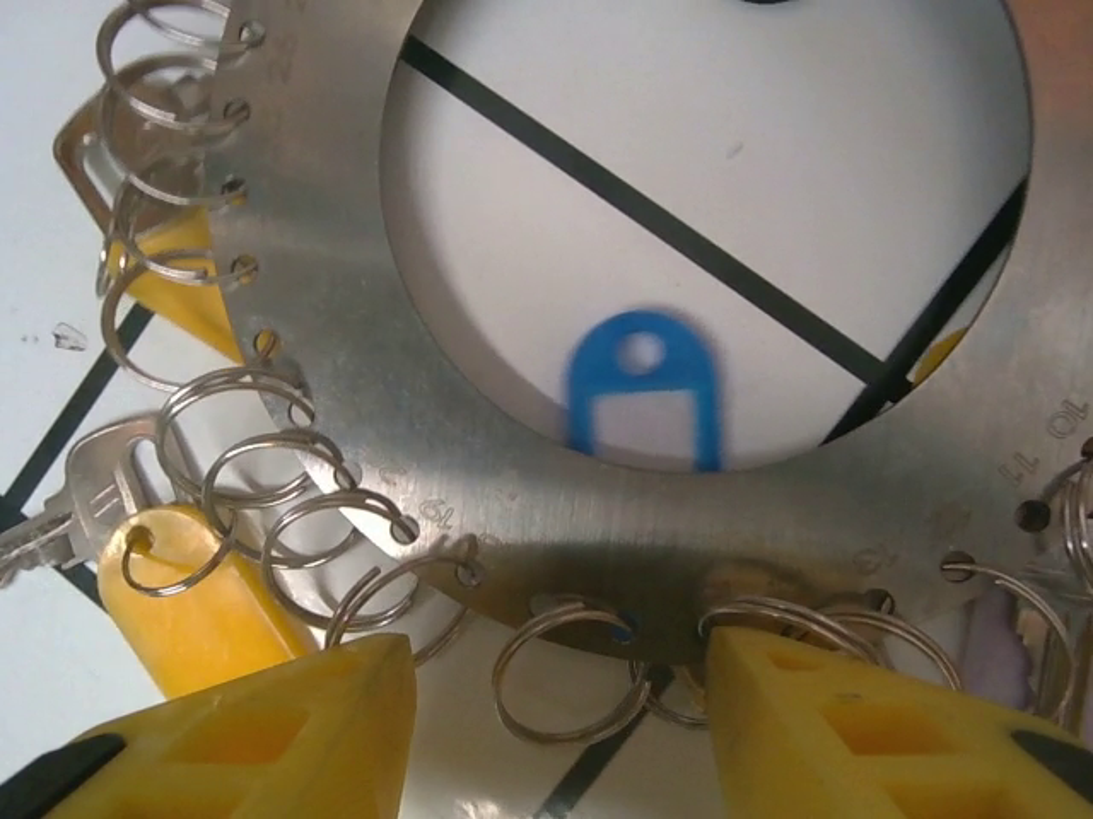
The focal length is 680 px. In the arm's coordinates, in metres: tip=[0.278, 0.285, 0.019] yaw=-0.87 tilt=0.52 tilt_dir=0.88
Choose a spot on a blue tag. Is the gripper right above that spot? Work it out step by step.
Blue tag: at (685, 371)
Where the gripper would land: (564, 654)
Gap right in the picture: about 0.018 m
Gap up in the picture: about 0.042 m
Picture right, in the arm's axes = (cos(yaw), sin(yaw)) = (cos(-0.87), sin(-0.87)) = (0.645, -0.764)
Picture up, in the arm's axes = (-sin(yaw), cos(yaw)) = (0.764, 0.645)
Move = gap right * picture right + gap up * picture up = 0.018 * (0.645, -0.764) + 0.042 * (0.764, 0.645) = (0.044, 0.013) m
Target = tip + move = (0.278, 0.285) + (0.044, 0.013) = (0.322, 0.298) m
Distance to move = sqrt(0.044^2 + 0.013^2) = 0.046 m
Lined up (within 0.02 m)? 0.046 >= 0.02, so no
